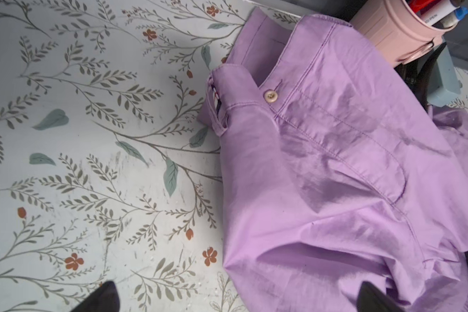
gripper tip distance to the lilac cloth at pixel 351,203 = 15.6 centimetres
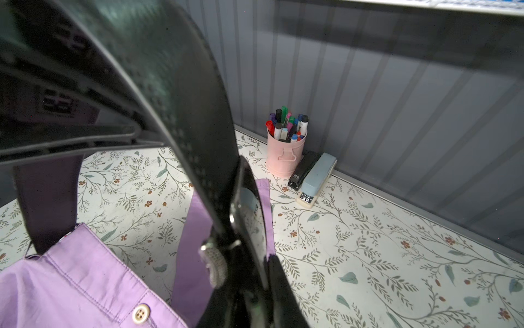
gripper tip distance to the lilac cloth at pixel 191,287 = 29.8 centimetres
